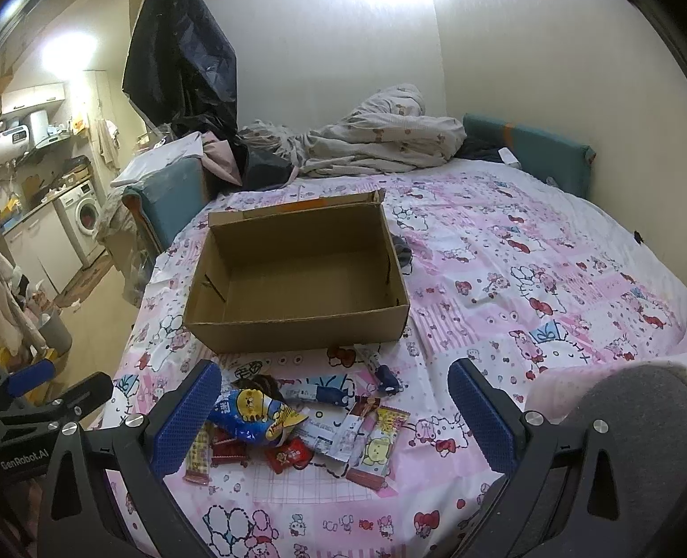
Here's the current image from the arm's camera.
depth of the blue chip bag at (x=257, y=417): 23.6 centimeters
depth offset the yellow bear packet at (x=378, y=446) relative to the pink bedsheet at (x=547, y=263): -20.6 centimeters
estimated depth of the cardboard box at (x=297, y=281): 45.2 centimeters
